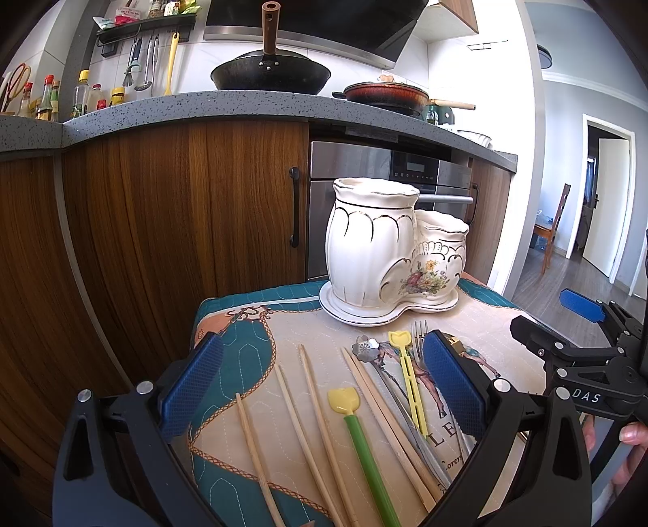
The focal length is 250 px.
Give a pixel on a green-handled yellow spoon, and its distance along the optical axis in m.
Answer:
[361, 442], 0.144 m

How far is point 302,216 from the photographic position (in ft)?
1.55

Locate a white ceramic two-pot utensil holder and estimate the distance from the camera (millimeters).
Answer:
[389,260], 218 millimeters

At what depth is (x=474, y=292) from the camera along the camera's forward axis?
0.34 metres

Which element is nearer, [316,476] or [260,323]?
[316,476]

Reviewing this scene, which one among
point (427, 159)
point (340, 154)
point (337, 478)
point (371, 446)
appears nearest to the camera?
point (337, 478)

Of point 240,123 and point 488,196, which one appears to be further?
point 488,196

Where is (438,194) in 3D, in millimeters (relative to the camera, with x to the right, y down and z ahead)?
(338, -206, 644)

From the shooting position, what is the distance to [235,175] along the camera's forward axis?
385 millimetres

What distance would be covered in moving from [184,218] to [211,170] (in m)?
0.09

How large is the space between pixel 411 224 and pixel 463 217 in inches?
27.17

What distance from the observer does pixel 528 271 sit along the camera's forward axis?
66.69 inches

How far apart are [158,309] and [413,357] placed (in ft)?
1.45

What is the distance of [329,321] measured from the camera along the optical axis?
0.28m

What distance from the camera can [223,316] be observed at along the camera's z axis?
26.8 cm

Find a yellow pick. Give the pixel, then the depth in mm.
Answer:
(409, 377), 197 mm

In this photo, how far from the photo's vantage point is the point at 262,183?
413 millimetres

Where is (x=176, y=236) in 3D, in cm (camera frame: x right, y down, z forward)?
(-24.7, -5.0, 37.4)

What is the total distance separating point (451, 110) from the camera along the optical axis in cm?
100.3

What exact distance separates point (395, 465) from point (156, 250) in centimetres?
44.4
